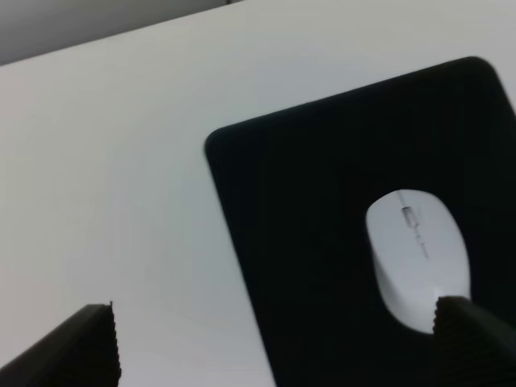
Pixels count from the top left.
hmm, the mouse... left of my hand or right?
right
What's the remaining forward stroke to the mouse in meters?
0.165
